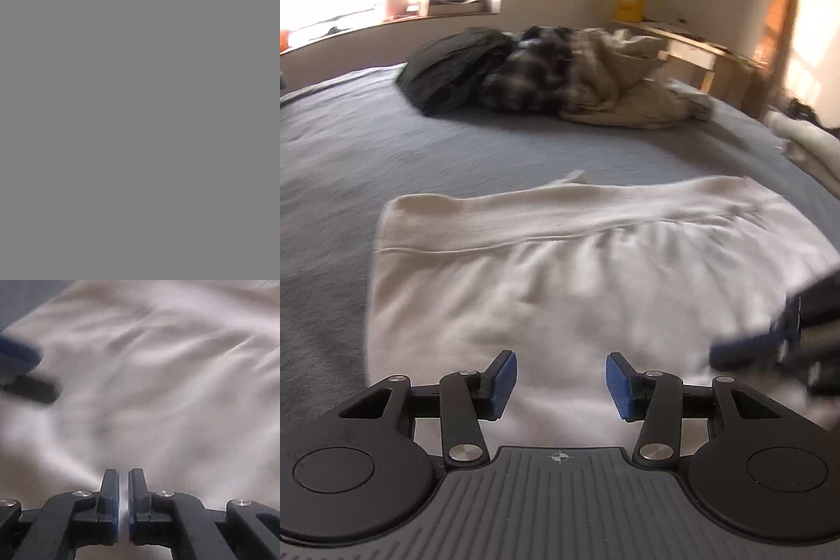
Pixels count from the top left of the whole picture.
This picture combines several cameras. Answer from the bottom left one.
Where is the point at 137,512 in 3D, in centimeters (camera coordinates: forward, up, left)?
(10.1, -2.7, 0.1)

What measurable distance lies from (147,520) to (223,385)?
124mm

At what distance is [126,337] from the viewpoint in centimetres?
25.1

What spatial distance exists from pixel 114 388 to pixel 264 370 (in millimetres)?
93

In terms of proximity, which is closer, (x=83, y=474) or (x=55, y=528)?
(x=55, y=528)

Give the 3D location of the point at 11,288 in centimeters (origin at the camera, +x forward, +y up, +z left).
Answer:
(39.0, 16.1, 15.8)

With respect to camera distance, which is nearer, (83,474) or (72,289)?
(83,474)

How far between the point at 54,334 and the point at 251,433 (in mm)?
179

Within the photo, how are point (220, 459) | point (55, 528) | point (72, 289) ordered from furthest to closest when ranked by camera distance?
point (72, 289) > point (220, 459) > point (55, 528)

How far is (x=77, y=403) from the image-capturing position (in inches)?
8.71

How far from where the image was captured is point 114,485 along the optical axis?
115mm

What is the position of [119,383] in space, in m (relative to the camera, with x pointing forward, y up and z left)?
(0.223, 0.023, 0.013)

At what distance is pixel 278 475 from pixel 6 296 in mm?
357

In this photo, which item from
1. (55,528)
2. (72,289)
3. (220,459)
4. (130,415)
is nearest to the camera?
(55,528)

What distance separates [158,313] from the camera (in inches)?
10.29

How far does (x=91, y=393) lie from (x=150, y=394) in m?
0.039

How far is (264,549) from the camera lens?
0.228 ft

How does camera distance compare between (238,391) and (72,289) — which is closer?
(238,391)

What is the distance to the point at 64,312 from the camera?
293 mm

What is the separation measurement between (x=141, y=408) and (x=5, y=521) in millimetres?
133

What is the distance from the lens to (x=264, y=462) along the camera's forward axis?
6.46 inches

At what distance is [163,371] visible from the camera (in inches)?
8.68

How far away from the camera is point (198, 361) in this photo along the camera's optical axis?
219mm
